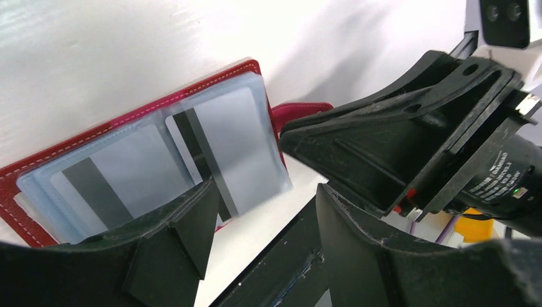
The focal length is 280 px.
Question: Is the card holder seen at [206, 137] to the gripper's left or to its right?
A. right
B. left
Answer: B

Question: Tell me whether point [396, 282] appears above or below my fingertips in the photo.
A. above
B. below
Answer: B

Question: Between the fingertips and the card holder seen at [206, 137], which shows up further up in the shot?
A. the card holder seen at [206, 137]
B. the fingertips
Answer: A

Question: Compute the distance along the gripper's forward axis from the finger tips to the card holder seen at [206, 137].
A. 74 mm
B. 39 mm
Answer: B

